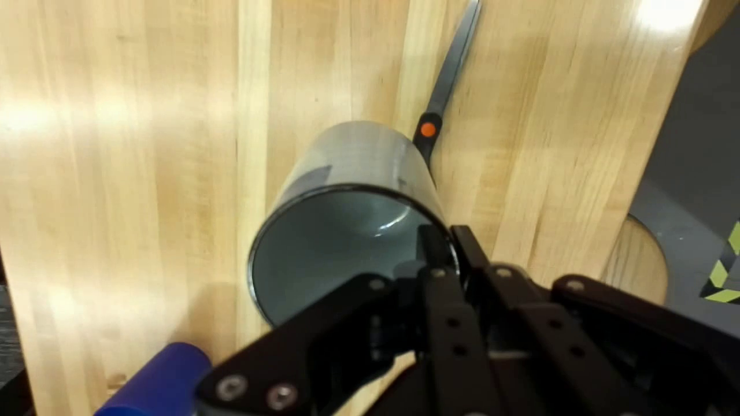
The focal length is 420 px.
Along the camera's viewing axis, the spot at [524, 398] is eight centimetres out.
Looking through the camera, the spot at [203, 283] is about forty-four centimetres away.
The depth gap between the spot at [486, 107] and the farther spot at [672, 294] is one hundred eleven centimetres.
